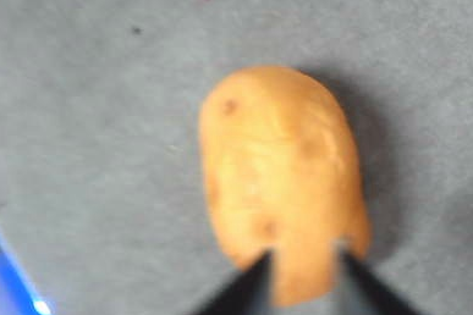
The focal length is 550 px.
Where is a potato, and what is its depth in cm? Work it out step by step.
Position in the image: (278, 143)
Opposite edges: (263, 66), (303, 301)
Apparent size = sqrt((303 - 263)^2 + (301 - 66)^2) = 238 px
True size ≈ 8.6 cm
Depth = focal length * true size / apparent size = 550 * 8.6 / 238 = 19.9 cm
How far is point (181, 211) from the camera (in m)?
0.247
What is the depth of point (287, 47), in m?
0.241
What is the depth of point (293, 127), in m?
0.188
